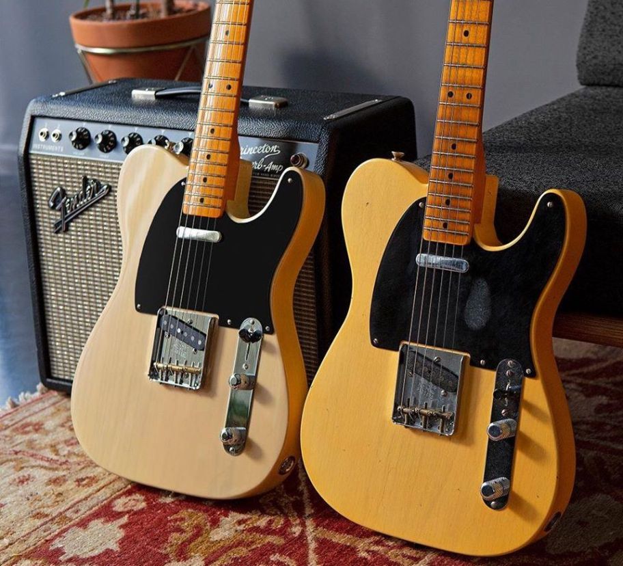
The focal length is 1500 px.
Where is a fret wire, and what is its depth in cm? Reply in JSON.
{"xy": [446, 219], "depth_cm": 166.8}
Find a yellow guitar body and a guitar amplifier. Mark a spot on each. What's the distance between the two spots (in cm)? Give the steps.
Yellow guitar body: pixel (419, 458), depth ≈ 169.3 cm
Guitar amplifier: pixel (96, 167), depth ≈ 197.8 cm
Difference across the image ≈ 53.5 cm
Depth difference = 197.8 - 169.3 = 28.5 cm
Total distance = √(difference across the image² + depth difference²) = √(53.5² + 28.5²) = 60.6 cm
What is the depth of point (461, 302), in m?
1.670
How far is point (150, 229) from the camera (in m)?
1.847
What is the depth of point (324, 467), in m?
1.748
